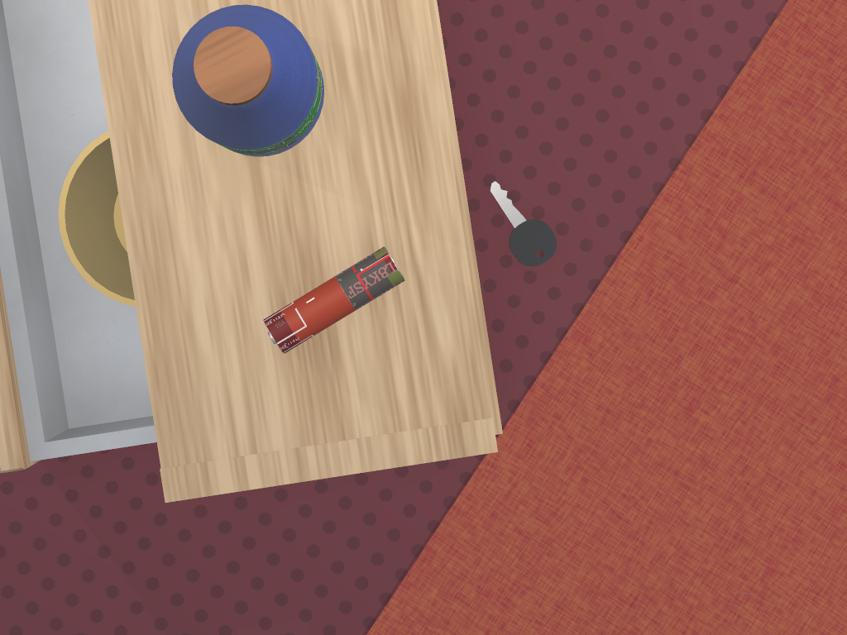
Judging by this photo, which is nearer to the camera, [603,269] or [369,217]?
[369,217]

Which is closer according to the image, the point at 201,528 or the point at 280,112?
the point at 280,112

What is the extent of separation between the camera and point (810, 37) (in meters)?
2.647

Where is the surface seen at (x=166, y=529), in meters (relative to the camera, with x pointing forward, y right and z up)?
(1.847, -0.144, -0.119)

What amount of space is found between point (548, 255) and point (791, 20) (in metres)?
0.862

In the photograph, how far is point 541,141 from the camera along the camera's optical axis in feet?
6.046

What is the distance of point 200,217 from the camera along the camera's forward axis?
151.1 centimetres

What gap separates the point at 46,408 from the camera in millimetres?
1586

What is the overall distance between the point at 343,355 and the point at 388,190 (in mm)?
79

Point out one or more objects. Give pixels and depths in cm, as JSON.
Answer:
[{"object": "battery", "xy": [333, 300], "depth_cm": 149.4}]

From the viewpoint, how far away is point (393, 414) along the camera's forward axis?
151.3cm

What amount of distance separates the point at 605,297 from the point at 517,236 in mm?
817

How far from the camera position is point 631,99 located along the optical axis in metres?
1.842

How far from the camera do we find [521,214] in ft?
6.038

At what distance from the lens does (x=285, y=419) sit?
151.3 centimetres

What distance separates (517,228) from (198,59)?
581 millimetres

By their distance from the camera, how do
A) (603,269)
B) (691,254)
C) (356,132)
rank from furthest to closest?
(691,254) → (603,269) → (356,132)

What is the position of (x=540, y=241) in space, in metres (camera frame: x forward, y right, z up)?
(1.840, 0.065, 0.043)
